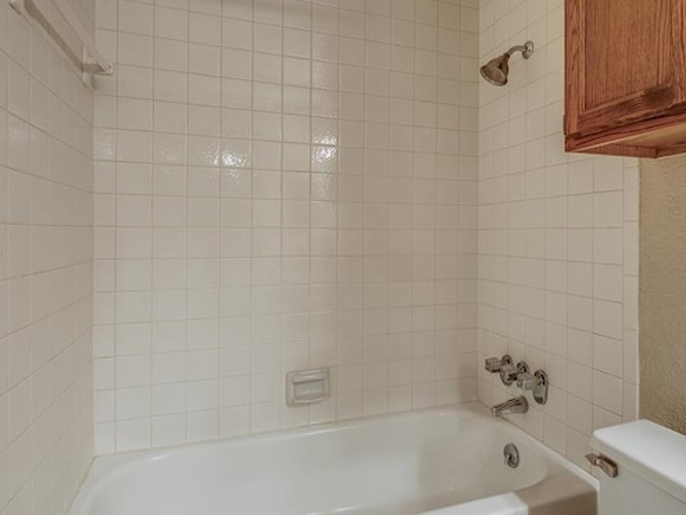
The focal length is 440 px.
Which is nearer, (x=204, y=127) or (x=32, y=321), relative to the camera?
(x=32, y=321)

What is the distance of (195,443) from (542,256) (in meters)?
1.40

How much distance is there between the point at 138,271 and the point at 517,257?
1.38m

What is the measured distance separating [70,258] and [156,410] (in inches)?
25.1

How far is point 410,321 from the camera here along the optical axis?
1.84 metres

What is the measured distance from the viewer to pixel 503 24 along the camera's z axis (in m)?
1.69

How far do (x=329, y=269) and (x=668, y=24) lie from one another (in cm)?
125

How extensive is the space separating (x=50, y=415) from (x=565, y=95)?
145 cm

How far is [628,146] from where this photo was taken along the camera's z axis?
1034 millimetres

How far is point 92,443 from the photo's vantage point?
4.95ft

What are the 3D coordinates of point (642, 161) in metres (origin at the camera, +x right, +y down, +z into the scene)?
(0.80, -0.26, 1.15)

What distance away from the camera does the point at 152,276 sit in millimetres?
1535

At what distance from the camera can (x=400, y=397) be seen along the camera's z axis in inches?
72.7

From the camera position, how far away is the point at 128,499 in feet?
4.85

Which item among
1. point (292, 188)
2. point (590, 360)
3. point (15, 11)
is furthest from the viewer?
point (292, 188)

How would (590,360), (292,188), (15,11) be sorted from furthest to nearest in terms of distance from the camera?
1. (292,188)
2. (590,360)
3. (15,11)

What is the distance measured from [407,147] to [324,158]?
1.19 ft

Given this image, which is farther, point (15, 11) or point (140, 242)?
point (140, 242)

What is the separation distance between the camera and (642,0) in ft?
2.58

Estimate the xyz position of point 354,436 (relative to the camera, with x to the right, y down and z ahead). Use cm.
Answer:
(5, 69, 174)

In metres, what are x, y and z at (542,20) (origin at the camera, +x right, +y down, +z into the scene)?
(0.70, -0.83, 1.47)

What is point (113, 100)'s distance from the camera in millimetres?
1458

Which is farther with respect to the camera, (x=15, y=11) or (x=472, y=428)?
(x=472, y=428)
